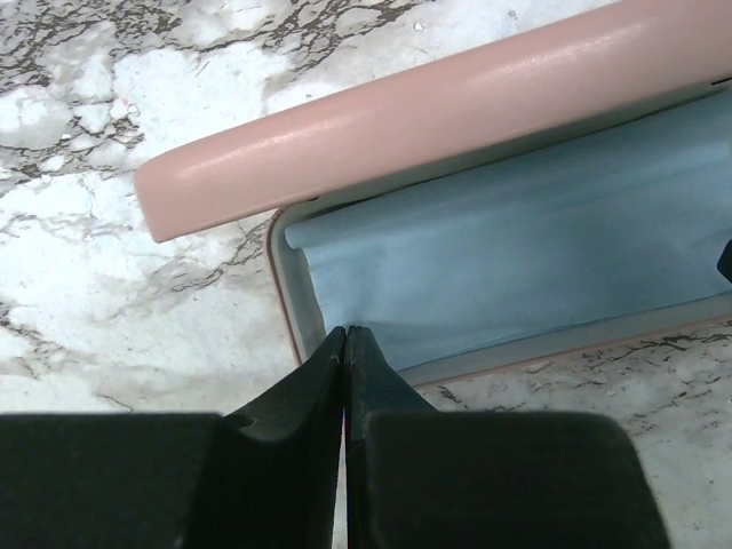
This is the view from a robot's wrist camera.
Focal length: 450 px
Is the point at column 328, row 224 at less than 0.062 metres from the camera? Write 1 for yes and 0 for no. Answer: 0
I need to know: is the light blue cloth at pixel column 515, row 263 over 0.1 metres from the camera? Write 1 for yes and 0 for no. Answer: 1
Tell me which of the pink case at pixel column 413, row 110 and the point at column 708, row 472 is more distant from the lens. Answer: the point at column 708, row 472
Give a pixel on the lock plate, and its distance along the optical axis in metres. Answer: not in the image
